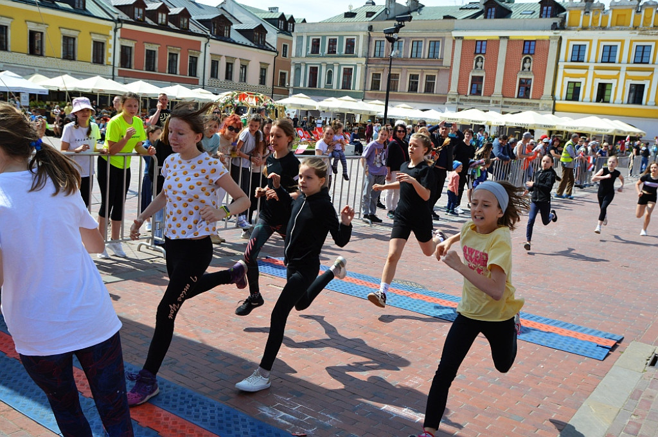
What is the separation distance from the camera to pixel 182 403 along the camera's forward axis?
3.95 metres

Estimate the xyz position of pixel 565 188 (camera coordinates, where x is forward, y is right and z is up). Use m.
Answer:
(19.94, 7.77, 0.98)

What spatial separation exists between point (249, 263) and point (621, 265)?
7.28 meters

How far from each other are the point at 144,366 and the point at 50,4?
1802 inches

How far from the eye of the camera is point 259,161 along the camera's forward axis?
941 centimetres

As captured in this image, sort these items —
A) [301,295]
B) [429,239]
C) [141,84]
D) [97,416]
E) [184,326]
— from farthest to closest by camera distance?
[141,84], [429,239], [184,326], [301,295], [97,416]

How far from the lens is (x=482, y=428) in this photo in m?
4.00

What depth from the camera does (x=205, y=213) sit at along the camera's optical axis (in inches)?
157

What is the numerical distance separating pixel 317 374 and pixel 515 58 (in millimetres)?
55968

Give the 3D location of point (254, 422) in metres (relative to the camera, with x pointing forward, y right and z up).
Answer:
(3.79, -0.46, -1.28)

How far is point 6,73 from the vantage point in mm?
22531

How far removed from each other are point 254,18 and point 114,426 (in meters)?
67.4

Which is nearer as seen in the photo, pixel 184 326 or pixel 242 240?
pixel 184 326

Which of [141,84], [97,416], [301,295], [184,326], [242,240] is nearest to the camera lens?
[97,416]

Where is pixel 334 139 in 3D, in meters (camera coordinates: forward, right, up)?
(11.44, 0.10, 1.50)

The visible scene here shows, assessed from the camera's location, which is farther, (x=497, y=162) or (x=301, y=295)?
(x=497, y=162)

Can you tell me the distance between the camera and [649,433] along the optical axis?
412cm

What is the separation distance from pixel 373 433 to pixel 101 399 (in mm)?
1806

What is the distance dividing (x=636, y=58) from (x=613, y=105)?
424cm

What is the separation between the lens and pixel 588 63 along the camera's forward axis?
174 feet

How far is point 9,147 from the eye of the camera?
8.28 ft

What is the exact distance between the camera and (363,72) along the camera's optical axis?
2456 inches

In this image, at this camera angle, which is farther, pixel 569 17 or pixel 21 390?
pixel 569 17
